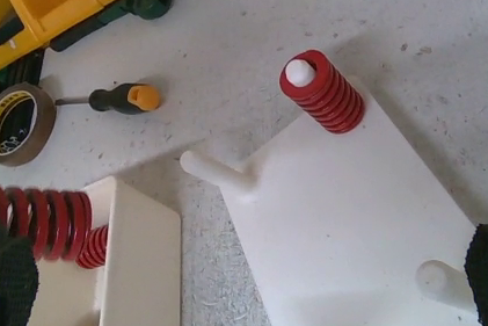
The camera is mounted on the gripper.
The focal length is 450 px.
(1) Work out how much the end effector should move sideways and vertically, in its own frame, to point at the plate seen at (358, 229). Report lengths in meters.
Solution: The sideways and vertical offset from the gripper's axis to the plate seen at (358, 229) is 0.062 meters to the right and 0.101 meters down.
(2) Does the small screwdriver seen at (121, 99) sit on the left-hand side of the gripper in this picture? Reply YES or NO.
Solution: YES.
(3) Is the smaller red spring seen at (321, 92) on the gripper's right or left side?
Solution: I'd say right.
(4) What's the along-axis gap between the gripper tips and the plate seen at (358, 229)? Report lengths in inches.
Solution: 4.6 inches.
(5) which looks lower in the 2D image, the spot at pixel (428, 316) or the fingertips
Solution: In the 2D image, the spot at pixel (428, 316) appears lower than the fingertips.
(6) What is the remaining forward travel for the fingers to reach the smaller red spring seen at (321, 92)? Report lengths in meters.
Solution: About 0.146 meters along the axis.
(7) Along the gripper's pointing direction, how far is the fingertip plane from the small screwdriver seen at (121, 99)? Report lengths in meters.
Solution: 0.300 meters from the fingertips.
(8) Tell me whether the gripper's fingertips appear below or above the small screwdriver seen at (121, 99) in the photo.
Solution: The gripper's fingertips appear below the small screwdriver seen at (121, 99) in the photo.
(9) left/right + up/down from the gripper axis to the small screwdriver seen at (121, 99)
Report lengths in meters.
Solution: The in-plane displacement from the gripper axis to the small screwdriver seen at (121, 99) amounts to 0.116 meters to the left and 0.116 meters down.
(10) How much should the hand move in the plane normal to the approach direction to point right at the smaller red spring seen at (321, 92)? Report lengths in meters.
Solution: It's 0.040 meters to the right and 0.032 meters down.
